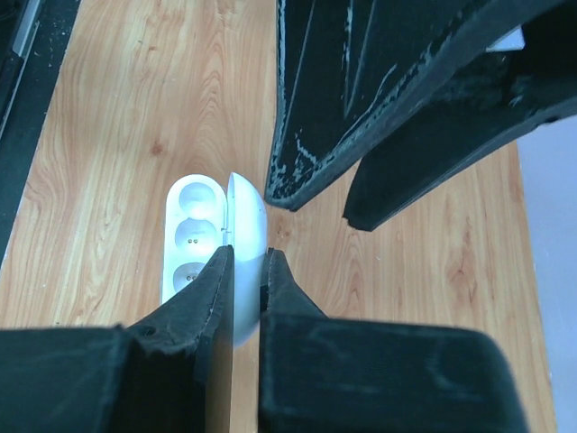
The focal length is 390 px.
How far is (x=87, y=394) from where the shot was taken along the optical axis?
0.117 ft

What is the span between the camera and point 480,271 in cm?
58.1

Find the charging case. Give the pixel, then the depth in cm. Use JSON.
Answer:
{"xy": [193, 206], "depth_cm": 14.9}

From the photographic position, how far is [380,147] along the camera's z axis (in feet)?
0.549

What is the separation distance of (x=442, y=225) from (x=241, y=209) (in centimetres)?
49.2

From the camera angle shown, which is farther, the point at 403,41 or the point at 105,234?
the point at 105,234

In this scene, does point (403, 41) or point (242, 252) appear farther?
point (242, 252)

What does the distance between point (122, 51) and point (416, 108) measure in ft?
1.412

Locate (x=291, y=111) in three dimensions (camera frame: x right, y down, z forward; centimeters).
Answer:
(0.1, -3.3, 12.3)

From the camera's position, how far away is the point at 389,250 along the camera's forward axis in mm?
521

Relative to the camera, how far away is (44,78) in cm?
39.2

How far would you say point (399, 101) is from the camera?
102 millimetres

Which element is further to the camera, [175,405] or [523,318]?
[523,318]

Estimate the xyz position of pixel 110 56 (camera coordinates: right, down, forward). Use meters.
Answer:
(-0.204, -0.184, 0.426)

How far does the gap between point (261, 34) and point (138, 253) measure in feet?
1.121

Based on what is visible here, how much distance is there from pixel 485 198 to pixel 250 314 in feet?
1.942

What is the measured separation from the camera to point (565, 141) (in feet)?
2.070

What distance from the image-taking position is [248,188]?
14.9 centimetres
